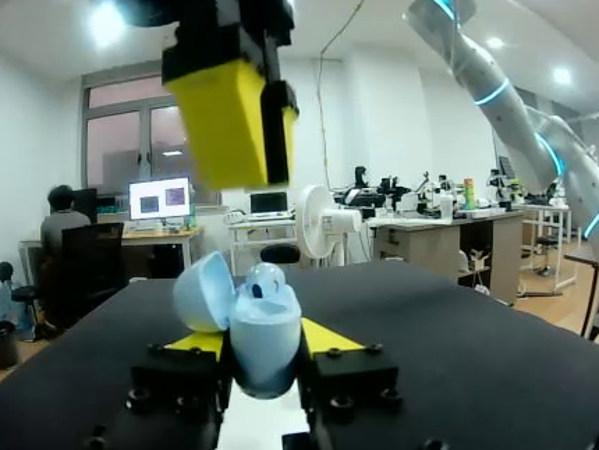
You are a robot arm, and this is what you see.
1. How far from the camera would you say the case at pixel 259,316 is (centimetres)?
Looks like 9.3 cm.
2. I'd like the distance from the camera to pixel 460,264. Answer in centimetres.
It's roughly 154.5 cm from the lens.
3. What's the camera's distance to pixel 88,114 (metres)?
Around 2.493 m.
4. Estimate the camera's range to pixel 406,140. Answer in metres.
About 2.706 m.
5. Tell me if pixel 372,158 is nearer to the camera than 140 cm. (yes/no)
no
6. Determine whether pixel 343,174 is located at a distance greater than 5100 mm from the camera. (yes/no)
no
